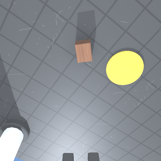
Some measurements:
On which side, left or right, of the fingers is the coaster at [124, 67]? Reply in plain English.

The coaster at [124, 67] is positioned to the gripper's right.

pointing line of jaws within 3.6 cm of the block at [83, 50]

Yes

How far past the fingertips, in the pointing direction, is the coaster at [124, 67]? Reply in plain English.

The along-axis distance from the fingertips to the coaster at [124, 67] works out to 27.7 cm.

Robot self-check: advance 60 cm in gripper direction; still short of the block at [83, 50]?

No

